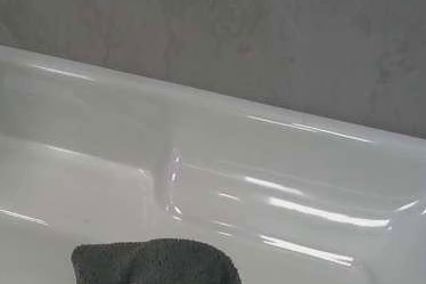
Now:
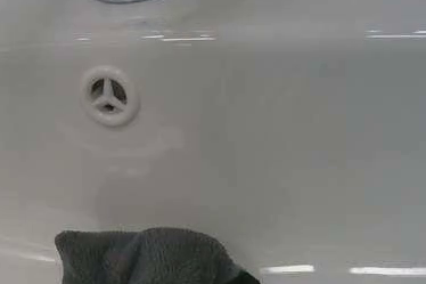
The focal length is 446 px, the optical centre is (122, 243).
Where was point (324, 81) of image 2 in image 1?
[13, 236]
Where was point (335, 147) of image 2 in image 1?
[21, 269]
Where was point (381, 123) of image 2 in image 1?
[40, 262]
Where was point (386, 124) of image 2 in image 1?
[43, 263]
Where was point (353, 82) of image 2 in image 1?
[26, 240]
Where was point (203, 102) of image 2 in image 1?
out of view
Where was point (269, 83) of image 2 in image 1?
out of view
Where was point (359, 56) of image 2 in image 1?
[28, 228]
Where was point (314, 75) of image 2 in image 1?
[8, 232]
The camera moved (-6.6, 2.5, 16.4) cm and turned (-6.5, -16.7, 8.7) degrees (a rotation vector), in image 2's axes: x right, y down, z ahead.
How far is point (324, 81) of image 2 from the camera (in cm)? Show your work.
In image 1: (13, 236)
Lens distortion: small
Corrected for the turn = (13, 236) rotated by (6.5, 16.7, -8.7) degrees = (141, 192)
Shift in x = 141 - 324 = -183 px
Pixels from centre = 141 - 122 = 19 px
Depth = (focal length · move right - pixels from centre · move ahead) / shift = (446 · (-6.6) - 19 · 16.4) / (-183) = (-2943.6 - 311.6) / (-183) = -3255.2 / (-183) = 17.8 cm
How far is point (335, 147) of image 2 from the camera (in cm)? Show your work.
In image 1: (21, 269)
Lens distortion: small
Corrected for the turn = (21, 269) rotated by (6.5, 16.7, -8.7) degrees = (154, 223)
Shift in x = 154 - 335 = -181 px
Pixels from centre = 154 - 122 = 32 px
Depth = (focal length · move right - pixels from centre · move ahead) / shift = (446 · (-6.6) - 32 · 16.4) / (-181) = (-2943.6 - 524.8) / (-181) = -3468.4 / (-181) = 19.2 cm
